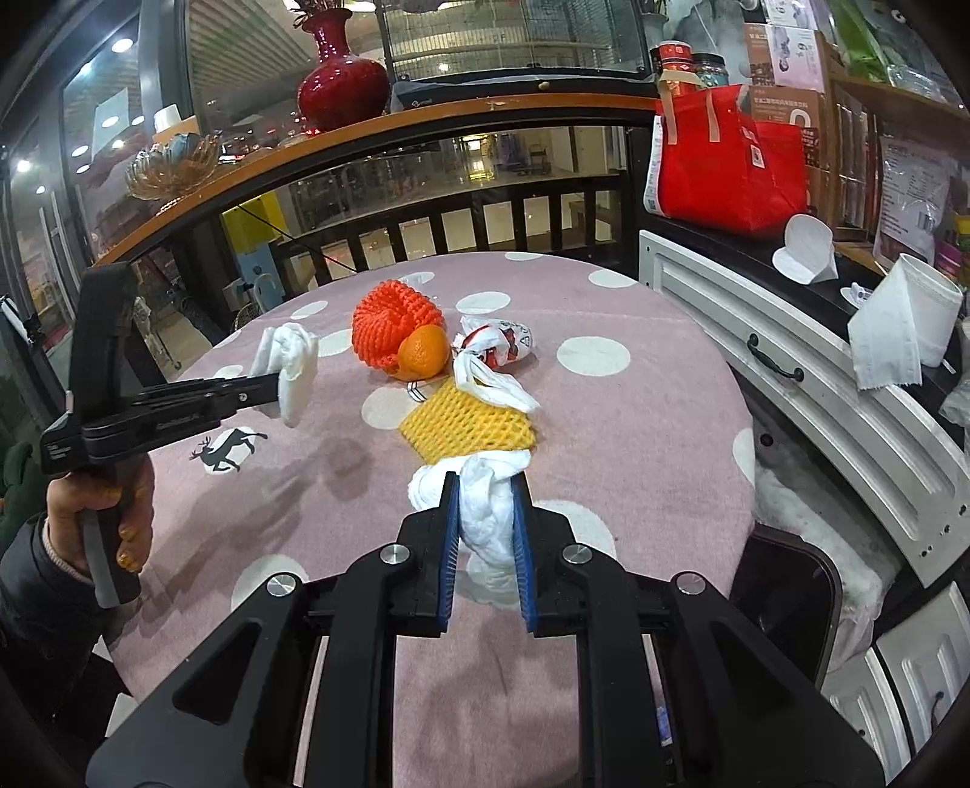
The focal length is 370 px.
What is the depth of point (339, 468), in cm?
27.3
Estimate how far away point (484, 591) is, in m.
0.127
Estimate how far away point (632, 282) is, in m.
0.468
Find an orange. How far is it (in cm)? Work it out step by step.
Pixel: (422, 354)
Opposite edges: (416, 380), (431, 324)
Size in pixels = √((431 − 416)² + (380 − 324)²) = 58 px
Actual size ≈ 5.1 cm
Distance from the camera = focal length × actual size / size in pixels = 370 × 5.1 / 58 = 32.5 cm
